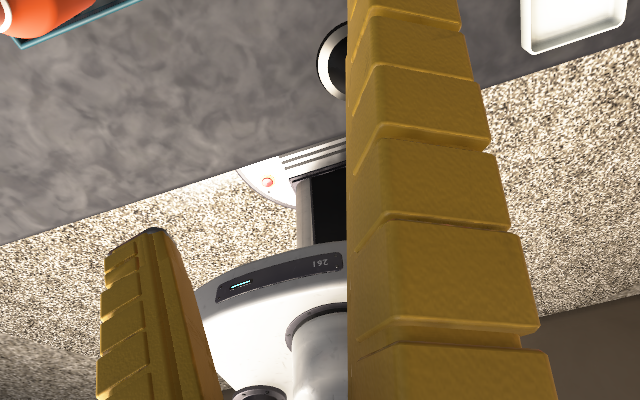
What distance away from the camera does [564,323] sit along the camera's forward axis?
2100 mm

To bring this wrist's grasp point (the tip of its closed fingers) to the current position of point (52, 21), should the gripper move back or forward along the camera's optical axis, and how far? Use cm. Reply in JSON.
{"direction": "forward", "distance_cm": 13.3}

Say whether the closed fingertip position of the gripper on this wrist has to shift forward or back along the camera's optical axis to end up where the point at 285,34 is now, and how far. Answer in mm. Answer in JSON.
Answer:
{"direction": "forward", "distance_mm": 276}

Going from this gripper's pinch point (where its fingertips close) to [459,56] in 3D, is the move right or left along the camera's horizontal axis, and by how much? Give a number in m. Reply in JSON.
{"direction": "right", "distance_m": 0.021}

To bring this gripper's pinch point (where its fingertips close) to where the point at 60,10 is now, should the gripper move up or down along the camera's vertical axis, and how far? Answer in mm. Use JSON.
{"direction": "up", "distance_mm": 126}

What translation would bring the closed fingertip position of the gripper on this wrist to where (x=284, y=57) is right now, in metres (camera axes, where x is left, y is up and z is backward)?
(0.040, 0.149, -0.291)

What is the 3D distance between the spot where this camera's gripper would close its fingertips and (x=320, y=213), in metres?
0.908

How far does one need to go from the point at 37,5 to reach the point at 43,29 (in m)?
0.019

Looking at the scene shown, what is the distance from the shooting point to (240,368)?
603 millimetres

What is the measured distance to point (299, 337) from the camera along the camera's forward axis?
52.1 centimetres

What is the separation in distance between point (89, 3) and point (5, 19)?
0.097 m

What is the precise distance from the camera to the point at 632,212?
5.636ft

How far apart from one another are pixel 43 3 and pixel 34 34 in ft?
0.081

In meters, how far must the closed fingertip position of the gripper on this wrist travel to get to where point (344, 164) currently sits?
1.041

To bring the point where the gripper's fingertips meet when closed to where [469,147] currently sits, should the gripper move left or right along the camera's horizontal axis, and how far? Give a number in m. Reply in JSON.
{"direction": "right", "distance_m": 0.020}

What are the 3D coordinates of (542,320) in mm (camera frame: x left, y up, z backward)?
(-1192, -645, -2148)

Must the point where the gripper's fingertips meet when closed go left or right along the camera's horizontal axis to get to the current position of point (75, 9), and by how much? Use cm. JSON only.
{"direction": "left", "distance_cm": 18.5}

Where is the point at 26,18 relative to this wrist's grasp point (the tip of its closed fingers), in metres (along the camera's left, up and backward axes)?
(0.190, 0.112, -0.116)

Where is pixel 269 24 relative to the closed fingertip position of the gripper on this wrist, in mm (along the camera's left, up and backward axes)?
(53, 175, -269)

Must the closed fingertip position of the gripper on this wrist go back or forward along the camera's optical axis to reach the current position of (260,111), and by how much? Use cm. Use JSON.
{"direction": "forward", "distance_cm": 32.8}
